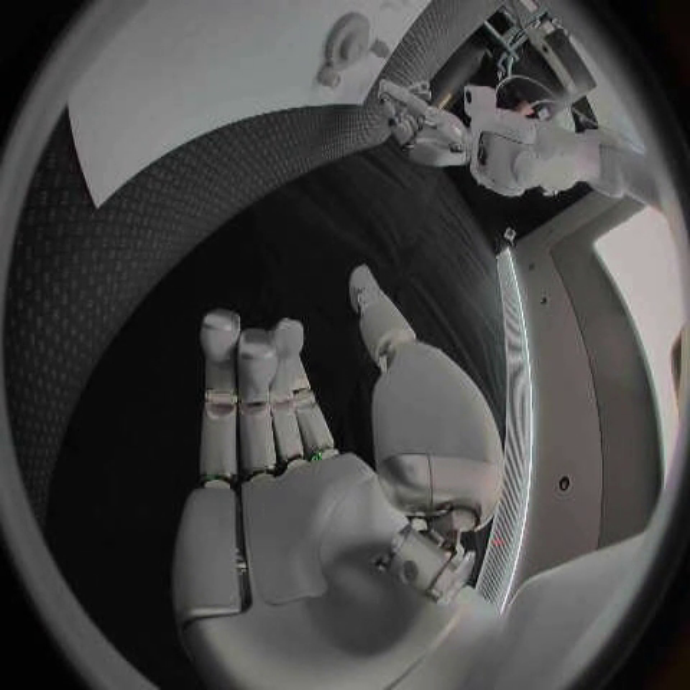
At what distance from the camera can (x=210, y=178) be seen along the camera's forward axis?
145 millimetres

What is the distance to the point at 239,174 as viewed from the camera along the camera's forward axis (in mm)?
180

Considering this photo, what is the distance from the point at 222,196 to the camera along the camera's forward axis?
0.590 feet

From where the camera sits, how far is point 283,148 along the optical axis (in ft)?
0.701

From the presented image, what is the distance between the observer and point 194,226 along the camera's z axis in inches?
6.68

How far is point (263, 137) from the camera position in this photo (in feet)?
0.545

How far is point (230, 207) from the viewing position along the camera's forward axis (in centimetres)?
21.0
